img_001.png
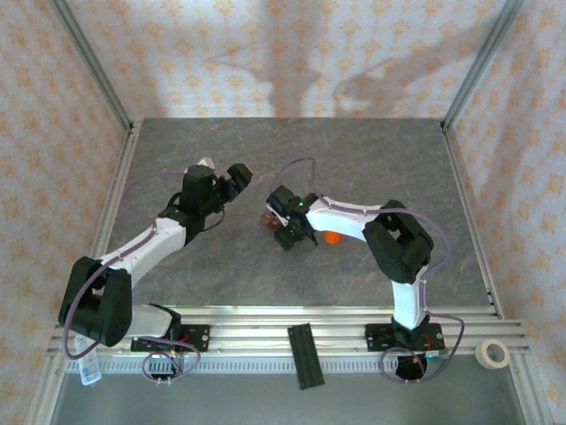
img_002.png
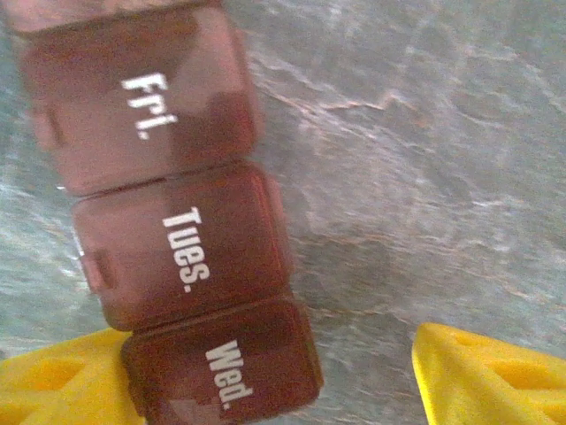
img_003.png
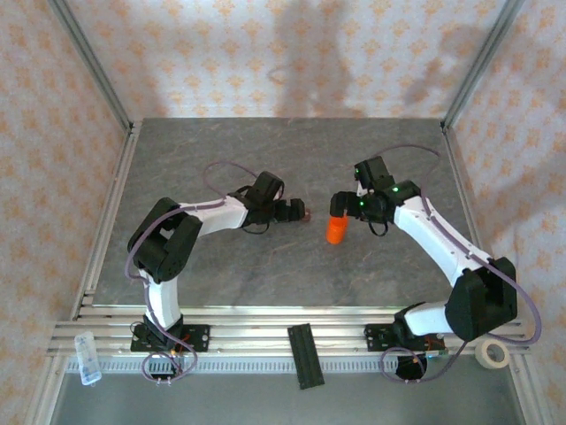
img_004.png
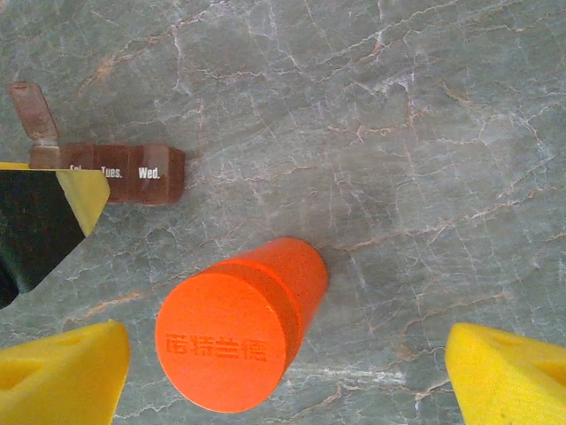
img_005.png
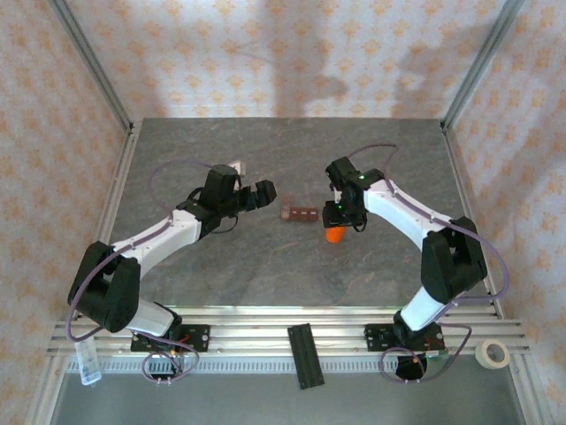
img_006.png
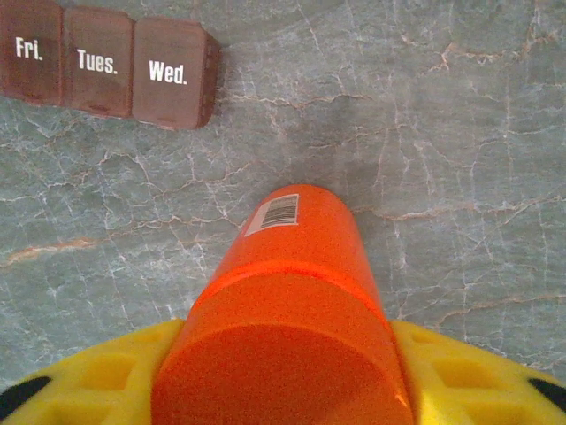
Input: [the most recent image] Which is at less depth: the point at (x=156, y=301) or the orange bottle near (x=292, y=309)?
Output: the orange bottle near (x=292, y=309)
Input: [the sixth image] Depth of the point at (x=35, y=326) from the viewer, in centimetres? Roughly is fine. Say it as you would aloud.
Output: twenty centimetres
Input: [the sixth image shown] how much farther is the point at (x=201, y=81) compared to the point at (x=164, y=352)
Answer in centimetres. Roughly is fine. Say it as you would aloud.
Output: six centimetres
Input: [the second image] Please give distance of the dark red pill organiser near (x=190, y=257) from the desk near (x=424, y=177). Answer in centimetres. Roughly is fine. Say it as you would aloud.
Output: seven centimetres
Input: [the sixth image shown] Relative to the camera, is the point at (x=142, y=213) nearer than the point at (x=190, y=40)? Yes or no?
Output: no
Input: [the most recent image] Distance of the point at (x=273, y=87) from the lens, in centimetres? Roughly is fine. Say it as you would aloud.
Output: fifteen centimetres
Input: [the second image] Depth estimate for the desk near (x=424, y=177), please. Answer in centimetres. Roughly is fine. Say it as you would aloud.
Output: ten centimetres
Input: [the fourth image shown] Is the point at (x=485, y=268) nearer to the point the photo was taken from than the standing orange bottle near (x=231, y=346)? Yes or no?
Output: no
